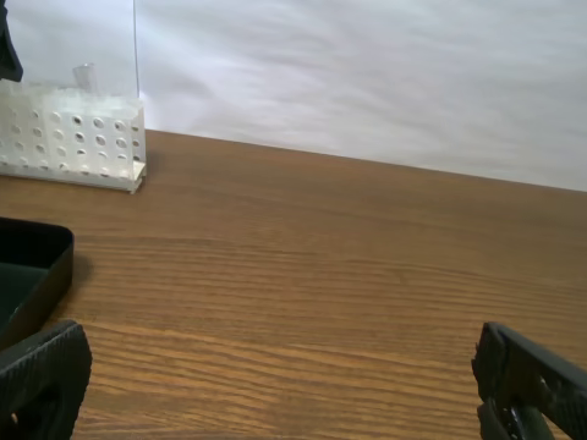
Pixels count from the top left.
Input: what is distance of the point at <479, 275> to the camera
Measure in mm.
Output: 429 mm
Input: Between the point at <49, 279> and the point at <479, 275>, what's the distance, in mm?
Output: 403 mm
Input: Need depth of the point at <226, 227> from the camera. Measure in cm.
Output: 42.6 cm
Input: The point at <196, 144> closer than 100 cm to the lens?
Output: yes
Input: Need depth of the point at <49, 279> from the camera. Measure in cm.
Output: 28.0 cm
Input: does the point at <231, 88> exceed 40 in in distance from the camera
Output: no
